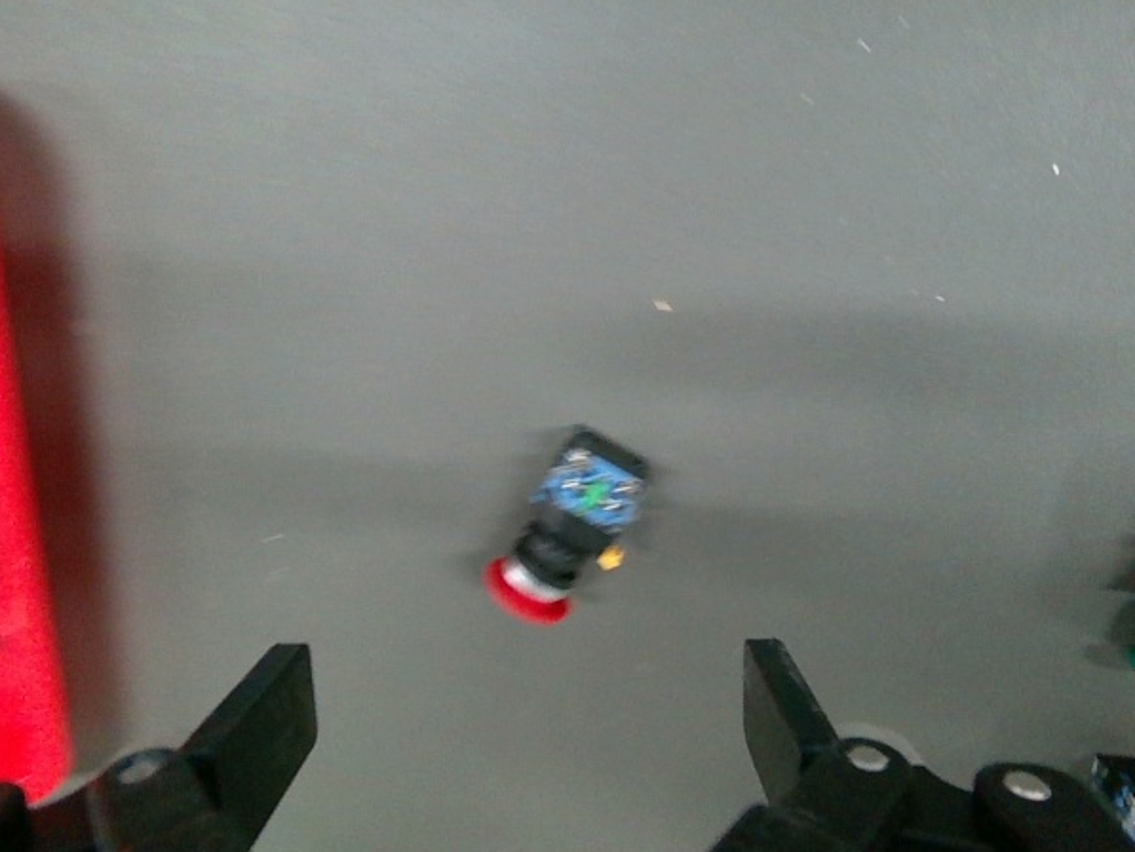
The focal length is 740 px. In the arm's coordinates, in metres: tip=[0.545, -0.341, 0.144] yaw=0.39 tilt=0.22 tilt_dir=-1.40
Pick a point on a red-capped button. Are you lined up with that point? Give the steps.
Red-capped button: at (569, 518)
Going straight down, the gripper lands at: (566, 473)
Gap right in the picture ~ 0.001 m
Gap up in the picture ~ -0.018 m
Picture right, in the arm's axes = (cos(yaw), sin(yaw)) = (cos(0.39), sin(0.39)) = (0.925, 0.380)
Picture up, in the arm's axes = (-sin(yaw), cos(yaw)) = (-0.380, 0.925)
Move = gap right * picture right + gap up * picture up = 0.001 * (0.925, 0.380) + (-0.018) * (-0.380, 0.925) = (0.008, -0.016) m
New position = tip + move = (0.545, -0.341) + (0.008, -0.016) = (0.553, -0.357) m
Length of the move = sqrt(0.008**2 + (-0.016)**2) = 0.018 m
Lined up (within 0.02 m)? 0.018 < 0.02, so yes
